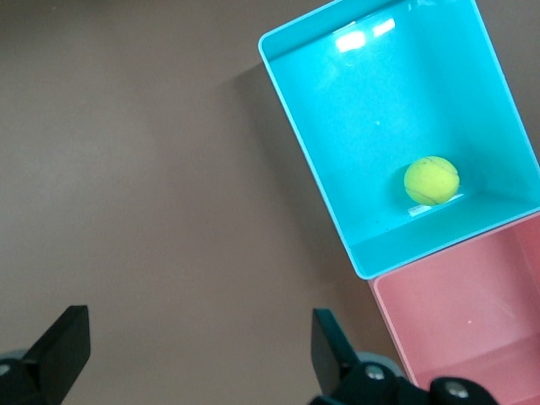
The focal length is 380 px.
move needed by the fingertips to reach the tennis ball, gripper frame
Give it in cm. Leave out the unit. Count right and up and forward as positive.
(+27.7, +2.1, +32.4)

